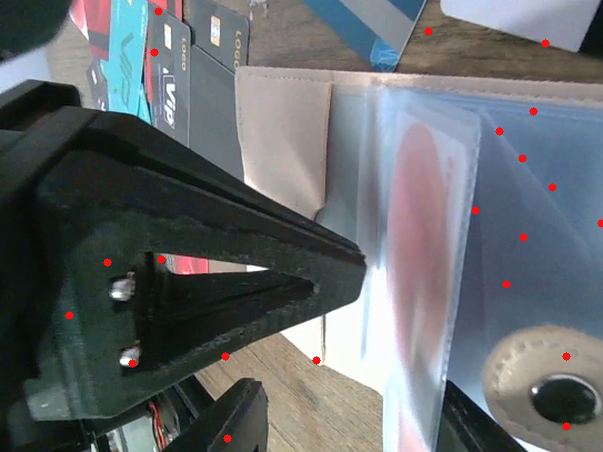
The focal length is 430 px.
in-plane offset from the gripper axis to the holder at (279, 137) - Left: 23 millimetres and up: 42 millimetres
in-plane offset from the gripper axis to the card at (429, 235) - Right: 18 millimetres and up: 34 millimetres
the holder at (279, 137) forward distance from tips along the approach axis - 81 millimetres
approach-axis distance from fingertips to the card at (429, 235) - 15 millimetres
